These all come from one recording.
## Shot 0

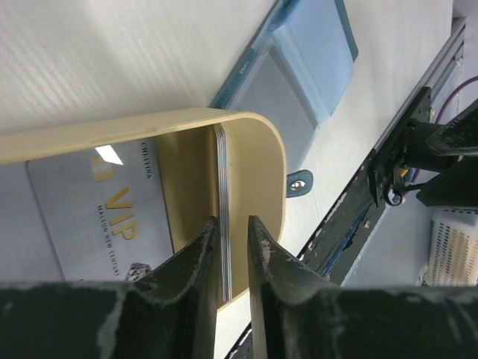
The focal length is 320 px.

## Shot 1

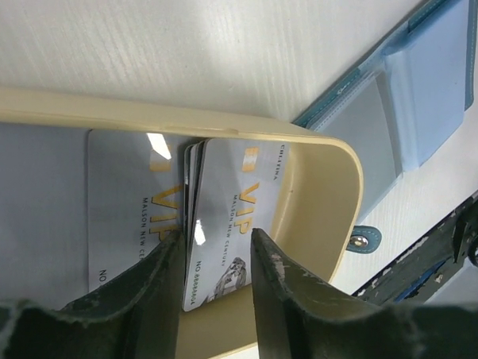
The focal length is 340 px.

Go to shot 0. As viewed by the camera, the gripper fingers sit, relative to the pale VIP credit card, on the right.
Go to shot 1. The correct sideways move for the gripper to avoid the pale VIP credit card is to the right.
